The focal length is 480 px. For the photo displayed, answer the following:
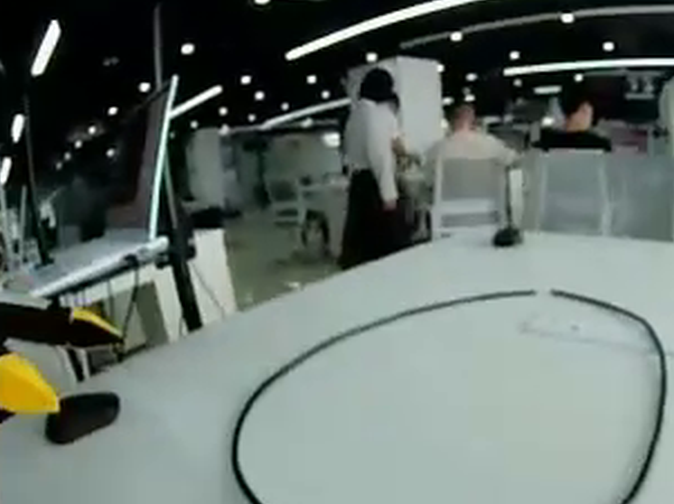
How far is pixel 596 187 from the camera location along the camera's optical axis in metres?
1.110

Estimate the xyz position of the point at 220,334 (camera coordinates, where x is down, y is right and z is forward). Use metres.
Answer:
(0.117, -0.177, 0.690)

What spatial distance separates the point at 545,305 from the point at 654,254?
1.330ft

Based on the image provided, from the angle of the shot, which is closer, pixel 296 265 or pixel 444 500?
pixel 444 500

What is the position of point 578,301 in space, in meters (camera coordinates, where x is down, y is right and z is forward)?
(0.065, 0.336, 0.601)

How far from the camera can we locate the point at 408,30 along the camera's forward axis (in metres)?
5.594

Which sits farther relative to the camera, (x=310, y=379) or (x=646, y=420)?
(x=310, y=379)

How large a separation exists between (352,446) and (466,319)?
0.299m

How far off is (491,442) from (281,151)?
5726mm

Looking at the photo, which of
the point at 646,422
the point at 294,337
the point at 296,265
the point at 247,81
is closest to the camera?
the point at 646,422

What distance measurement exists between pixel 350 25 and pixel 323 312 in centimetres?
461.7

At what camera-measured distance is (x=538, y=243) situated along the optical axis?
1007 millimetres

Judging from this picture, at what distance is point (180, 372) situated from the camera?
1.865 feet

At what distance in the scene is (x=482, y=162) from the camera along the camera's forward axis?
127.62 inches

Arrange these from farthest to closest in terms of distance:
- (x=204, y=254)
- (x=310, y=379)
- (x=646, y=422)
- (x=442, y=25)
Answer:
(x=442, y=25) → (x=204, y=254) → (x=310, y=379) → (x=646, y=422)

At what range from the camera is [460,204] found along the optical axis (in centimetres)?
320.4

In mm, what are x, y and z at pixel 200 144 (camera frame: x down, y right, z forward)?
(-1385, -1786, 5843)

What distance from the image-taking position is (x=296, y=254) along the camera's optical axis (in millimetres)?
5121

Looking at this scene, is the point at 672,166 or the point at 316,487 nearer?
the point at 316,487

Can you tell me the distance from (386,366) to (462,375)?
0.087m

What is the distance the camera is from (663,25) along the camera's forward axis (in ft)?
14.500

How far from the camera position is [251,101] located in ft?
19.975

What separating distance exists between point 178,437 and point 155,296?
63.46 inches
